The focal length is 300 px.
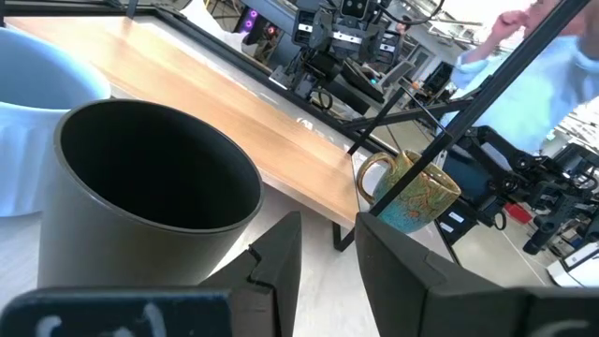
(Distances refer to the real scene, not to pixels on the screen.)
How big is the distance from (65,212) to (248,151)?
0.24 metres

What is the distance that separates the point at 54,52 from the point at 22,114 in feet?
0.27

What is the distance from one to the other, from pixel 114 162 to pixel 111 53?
27.9 centimetres

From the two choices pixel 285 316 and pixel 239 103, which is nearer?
pixel 285 316

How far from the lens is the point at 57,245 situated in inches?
4.02

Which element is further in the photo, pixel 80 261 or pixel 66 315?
pixel 80 261

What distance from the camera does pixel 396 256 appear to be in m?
0.07

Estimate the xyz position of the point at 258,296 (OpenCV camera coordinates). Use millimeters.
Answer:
(-7, 19, 46)

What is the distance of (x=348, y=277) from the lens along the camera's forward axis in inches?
12.59

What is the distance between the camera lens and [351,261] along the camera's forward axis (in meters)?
0.34

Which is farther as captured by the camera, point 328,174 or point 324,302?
point 328,174

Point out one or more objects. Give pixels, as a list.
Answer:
- black cup (139,215)

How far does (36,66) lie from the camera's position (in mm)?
205

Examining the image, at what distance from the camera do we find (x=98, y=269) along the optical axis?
0.10 meters

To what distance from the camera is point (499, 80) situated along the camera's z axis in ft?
2.04

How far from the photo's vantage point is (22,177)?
172 mm

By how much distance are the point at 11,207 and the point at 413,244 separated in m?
0.23

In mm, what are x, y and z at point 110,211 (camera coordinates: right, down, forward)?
(-58, 12, 92)
